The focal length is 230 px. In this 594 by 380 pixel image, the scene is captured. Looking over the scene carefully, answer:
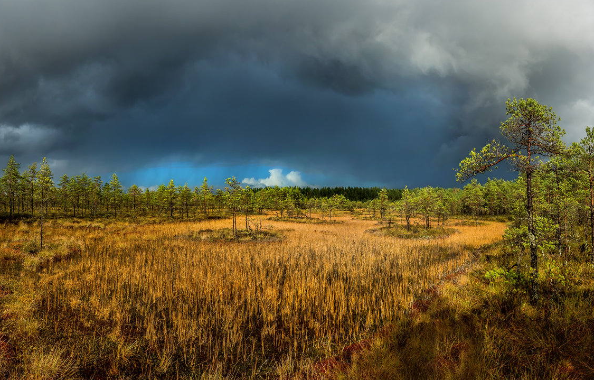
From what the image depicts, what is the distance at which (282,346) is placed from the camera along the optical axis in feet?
17.2

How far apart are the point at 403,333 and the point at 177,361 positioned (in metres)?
4.86

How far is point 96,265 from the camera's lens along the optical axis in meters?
10.5

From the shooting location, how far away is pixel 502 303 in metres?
5.78

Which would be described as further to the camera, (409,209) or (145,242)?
(409,209)

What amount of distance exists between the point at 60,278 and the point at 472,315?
13762 millimetres

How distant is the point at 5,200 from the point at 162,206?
106 ft

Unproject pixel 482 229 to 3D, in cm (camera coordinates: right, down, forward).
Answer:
(2580, 554, 3203)

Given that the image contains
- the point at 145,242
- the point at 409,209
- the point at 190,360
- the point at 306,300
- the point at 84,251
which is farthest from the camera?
the point at 409,209

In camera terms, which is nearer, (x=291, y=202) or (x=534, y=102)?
(x=534, y=102)

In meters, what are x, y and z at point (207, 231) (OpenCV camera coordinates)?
(-9.96, 4.63, 25.11)

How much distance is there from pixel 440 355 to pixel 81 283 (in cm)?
1129

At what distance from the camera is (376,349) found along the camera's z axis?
4.53m

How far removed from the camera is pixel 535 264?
515cm

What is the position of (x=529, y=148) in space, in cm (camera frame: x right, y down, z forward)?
(548, -95, 548)

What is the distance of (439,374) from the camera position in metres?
3.47

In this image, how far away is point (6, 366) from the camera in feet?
12.9

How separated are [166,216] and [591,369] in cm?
5520

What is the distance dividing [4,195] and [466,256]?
258 feet

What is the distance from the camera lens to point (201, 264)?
1116cm

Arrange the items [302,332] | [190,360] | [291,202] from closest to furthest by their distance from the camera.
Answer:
[190,360] → [302,332] → [291,202]

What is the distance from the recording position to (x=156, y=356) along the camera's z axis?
4727 millimetres
